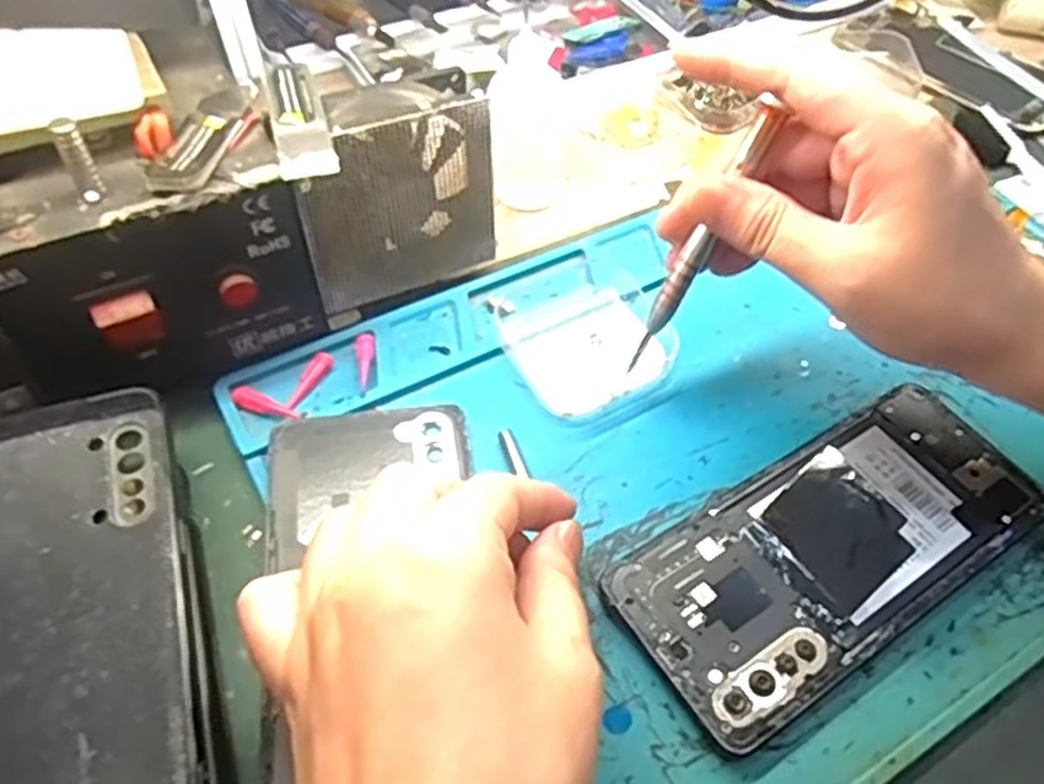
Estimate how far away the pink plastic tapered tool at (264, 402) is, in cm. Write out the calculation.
Edge pixels: (232, 389), (296, 419)
Physical span across the line of sight ≈ 2.7 cm
Span in pixels = √((296 − 232)² + (419 − 389)²) = 71 px
Focal length ≈ 840 px
Distance = focal length × physical span / span in pixels = 840 × 2.7 / 71 = 31.9 cm
